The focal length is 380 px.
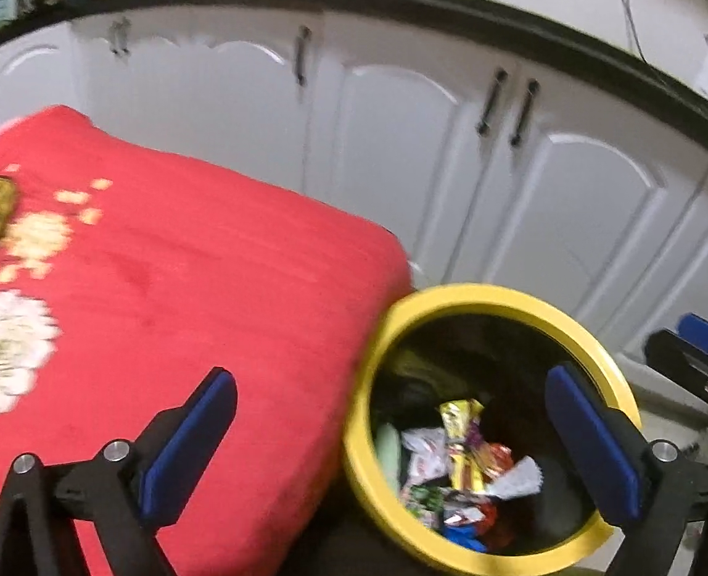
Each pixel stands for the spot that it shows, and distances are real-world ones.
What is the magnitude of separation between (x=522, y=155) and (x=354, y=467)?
0.590 metres

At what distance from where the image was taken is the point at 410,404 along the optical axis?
45.5 centimetres

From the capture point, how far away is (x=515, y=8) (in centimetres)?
80.8

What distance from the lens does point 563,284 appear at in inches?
27.93

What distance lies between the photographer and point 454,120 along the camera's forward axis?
618 millimetres

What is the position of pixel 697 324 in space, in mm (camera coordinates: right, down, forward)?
(214, 27, 165)

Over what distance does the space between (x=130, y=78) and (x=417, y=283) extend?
110.7cm

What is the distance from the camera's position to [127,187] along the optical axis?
0.991 feet

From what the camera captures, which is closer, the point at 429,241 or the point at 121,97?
the point at 429,241

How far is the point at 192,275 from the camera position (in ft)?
0.819

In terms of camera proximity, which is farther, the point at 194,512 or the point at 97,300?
the point at 97,300

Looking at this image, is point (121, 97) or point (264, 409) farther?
point (121, 97)

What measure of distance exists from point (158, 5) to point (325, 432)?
112.6 cm

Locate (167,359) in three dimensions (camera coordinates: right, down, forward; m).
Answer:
(-0.110, 0.043, 0.202)

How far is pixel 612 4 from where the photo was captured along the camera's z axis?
647 mm

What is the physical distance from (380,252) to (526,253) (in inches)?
20.47

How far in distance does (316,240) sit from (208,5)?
802 millimetres

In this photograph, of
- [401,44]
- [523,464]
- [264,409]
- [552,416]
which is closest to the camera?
[552,416]

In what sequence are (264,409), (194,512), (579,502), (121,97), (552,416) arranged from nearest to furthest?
(552,416) < (194,512) < (264,409) < (579,502) < (121,97)

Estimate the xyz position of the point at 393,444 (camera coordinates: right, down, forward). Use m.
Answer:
(0.044, 0.183, 0.416)

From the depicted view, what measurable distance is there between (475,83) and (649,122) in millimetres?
311

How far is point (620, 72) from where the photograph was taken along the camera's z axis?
0.404m

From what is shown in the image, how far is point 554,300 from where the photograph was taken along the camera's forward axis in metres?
0.745
